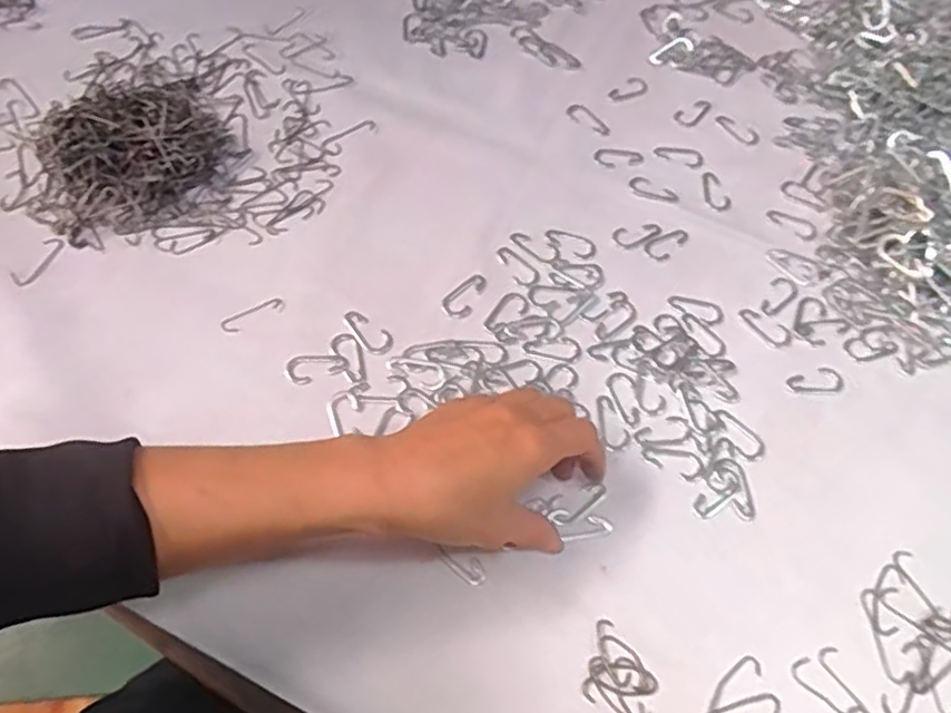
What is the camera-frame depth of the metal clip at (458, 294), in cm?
47.6
